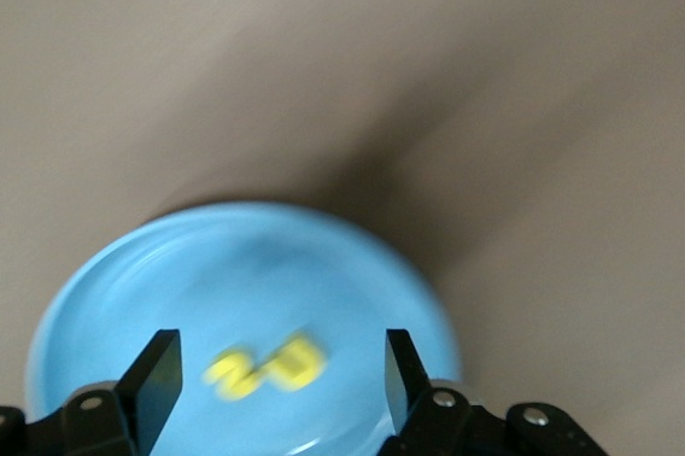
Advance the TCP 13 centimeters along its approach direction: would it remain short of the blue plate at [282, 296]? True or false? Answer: False
